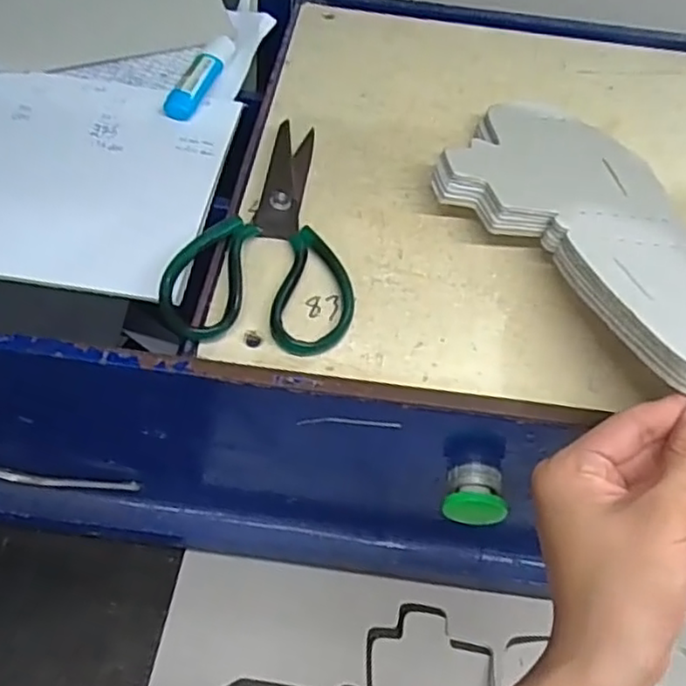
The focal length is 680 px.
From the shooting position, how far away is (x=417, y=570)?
531 millimetres

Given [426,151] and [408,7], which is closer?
[426,151]

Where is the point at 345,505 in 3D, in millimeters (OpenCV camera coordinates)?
(2, 121, 503)

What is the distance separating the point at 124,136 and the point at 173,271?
0.166 m

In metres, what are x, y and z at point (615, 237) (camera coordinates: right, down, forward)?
(0.169, -0.065, 0.421)

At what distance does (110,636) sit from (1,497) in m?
0.156

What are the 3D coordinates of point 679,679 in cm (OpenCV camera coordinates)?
(28.7, 28.7, 57.8)

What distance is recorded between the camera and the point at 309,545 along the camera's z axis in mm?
532

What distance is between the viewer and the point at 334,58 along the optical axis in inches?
22.92

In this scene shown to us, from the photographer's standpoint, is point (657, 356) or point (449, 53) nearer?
point (657, 356)

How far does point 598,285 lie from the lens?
36.9cm

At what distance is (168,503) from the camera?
0.519 metres

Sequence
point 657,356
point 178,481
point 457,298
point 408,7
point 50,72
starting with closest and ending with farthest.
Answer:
point 657,356
point 457,298
point 178,481
point 50,72
point 408,7

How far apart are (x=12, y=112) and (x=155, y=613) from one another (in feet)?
1.394

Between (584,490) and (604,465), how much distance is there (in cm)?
1.8

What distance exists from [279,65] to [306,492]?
35.4 centimetres

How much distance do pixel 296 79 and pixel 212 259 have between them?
0.214 meters

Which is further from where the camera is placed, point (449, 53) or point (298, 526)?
point (449, 53)

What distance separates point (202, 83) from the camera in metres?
0.532

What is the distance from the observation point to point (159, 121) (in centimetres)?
52.0

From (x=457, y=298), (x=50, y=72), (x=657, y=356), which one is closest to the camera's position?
(x=657, y=356)

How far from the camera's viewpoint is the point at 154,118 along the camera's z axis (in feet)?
1.714

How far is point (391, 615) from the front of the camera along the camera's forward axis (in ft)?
1.992
